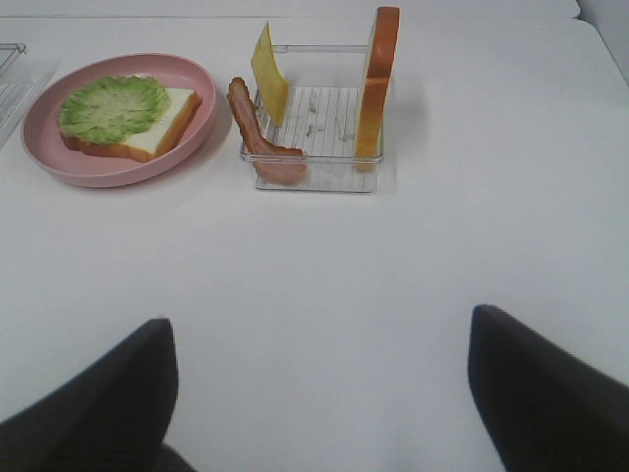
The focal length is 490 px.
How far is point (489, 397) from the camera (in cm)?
10.9
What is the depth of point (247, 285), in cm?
41.3
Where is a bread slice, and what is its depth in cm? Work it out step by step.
Position in the image: (383, 38)
Endpoints: (363, 79), (388, 84)
Size in the image = √((388 - 363)² + (84 - 79)²) = 25 px
Physical size ≈ 2.1 cm
Distance from the camera = focal length × physical size / size in the image = 490 × 2.1 / 25 = 41.2 cm
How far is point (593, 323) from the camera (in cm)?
37.7
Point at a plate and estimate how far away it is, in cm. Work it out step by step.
Position in the image: (75, 167)
Endpoints: (25, 148), (215, 94)
Size in the image = √((215 - 25)² + (148 - 94)²) = 198 px
Physical size ≈ 19.9 cm
Distance from the camera = focal length × physical size / size in the image = 490 × 19.9 / 198 = 49.2 cm
